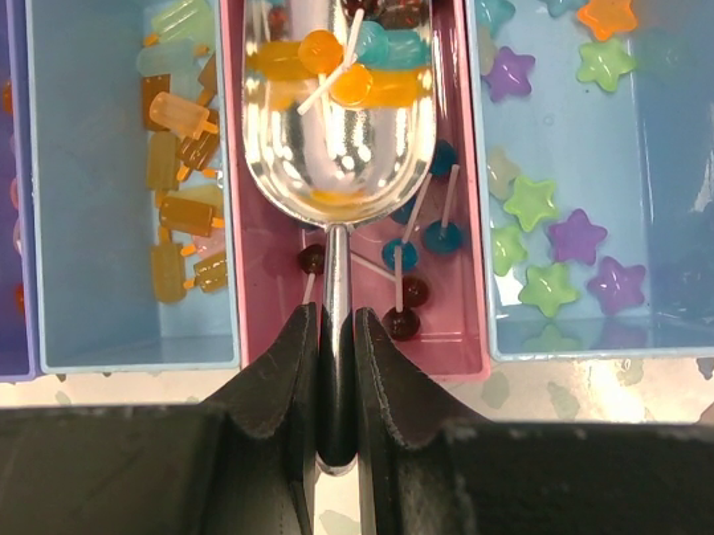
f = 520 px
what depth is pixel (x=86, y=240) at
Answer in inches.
It's 7.9 inches away.
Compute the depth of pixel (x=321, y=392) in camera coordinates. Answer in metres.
I'd estimate 0.124 metres.
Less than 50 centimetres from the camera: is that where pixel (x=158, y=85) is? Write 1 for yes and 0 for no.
1
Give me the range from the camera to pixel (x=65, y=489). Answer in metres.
Its depth is about 0.031 metres.
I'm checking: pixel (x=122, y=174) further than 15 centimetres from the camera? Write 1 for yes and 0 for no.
1
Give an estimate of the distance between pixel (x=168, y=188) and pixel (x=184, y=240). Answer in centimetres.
Around 2.5 centimetres, point to point.
